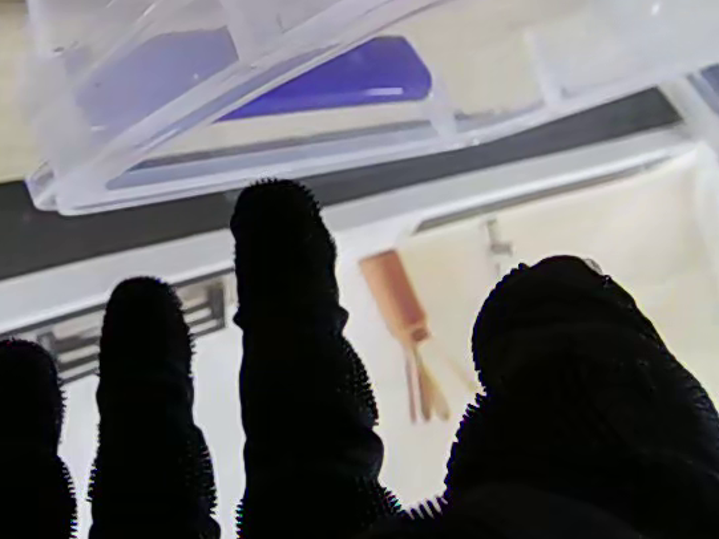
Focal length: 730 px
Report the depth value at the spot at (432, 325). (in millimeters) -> approximately 711 mm
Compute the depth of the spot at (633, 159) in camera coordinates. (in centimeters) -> approximately 89.8 cm
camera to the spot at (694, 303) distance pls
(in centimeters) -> approximately 93.1 cm
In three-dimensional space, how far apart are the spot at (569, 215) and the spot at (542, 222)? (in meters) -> approximately 0.040 m
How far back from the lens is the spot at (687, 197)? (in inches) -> approximately 37.6 in
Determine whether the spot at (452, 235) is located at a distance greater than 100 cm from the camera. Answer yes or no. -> no
